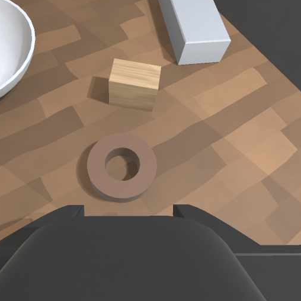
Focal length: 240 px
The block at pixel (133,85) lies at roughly 8.9 inches from the camera.
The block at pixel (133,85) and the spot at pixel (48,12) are 7.2 inches apart.
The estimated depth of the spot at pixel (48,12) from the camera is 11.9 inches.
